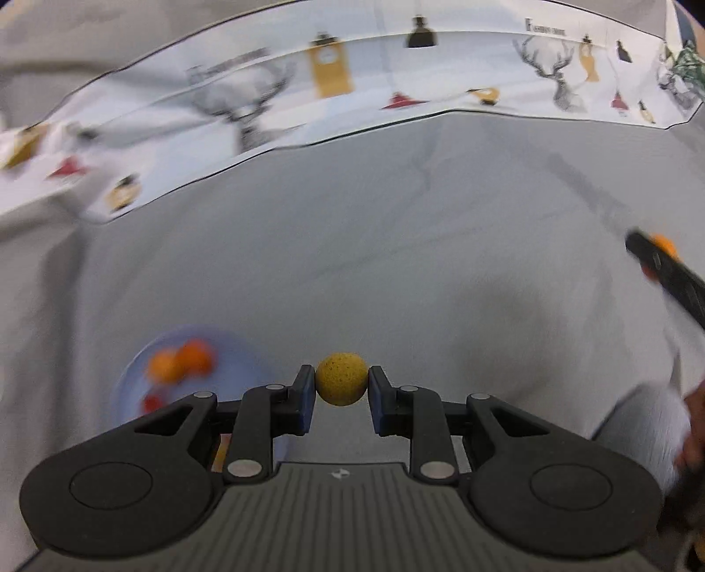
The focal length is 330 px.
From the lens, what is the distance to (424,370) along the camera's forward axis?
11.79 inches

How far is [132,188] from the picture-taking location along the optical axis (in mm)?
439

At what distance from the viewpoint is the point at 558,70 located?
45.5 cm

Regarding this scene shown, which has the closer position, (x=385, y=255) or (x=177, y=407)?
(x=177, y=407)

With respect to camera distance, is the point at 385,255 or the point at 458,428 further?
the point at 385,255

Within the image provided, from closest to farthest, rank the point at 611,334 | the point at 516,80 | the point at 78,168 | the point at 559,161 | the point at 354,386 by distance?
the point at 354,386 < the point at 611,334 < the point at 78,168 < the point at 559,161 < the point at 516,80

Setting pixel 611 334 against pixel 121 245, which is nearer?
pixel 611 334

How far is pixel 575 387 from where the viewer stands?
0.273 m

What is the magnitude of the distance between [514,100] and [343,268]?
428mm

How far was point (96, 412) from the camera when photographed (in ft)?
0.936

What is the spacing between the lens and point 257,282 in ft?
1.162

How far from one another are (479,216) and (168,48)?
0.509 meters

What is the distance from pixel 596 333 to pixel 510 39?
0.538 m

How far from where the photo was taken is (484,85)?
448 millimetres

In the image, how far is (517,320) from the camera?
1.026 feet

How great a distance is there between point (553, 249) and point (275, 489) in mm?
408

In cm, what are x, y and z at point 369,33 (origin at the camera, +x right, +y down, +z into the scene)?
(4.2, -42.1, 40.4)

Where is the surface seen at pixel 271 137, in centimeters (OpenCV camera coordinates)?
(-11.2, -24.1, 45.6)

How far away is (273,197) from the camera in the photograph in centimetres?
39.9

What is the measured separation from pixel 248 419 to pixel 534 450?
7.3 cm

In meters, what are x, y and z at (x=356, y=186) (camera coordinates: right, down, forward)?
(0.016, -0.135, 0.397)

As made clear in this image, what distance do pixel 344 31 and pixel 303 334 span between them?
46.4cm

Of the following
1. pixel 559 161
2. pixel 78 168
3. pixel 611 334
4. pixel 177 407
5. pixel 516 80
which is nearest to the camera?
pixel 177 407
